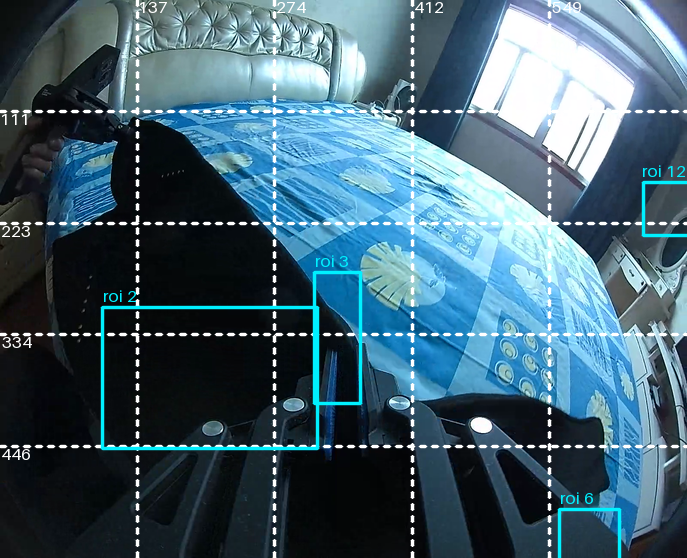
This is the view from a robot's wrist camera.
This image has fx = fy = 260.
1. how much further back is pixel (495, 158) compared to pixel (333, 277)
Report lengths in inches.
77.3 inches
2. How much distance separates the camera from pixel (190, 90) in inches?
26.3 inches
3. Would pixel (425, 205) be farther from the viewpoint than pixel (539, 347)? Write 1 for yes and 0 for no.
1
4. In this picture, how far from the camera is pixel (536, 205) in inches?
87.3 inches
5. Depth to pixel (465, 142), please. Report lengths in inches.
93.0 inches
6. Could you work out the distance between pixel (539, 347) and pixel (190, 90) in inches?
51.6 inches
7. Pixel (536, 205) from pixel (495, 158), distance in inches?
26.8 inches
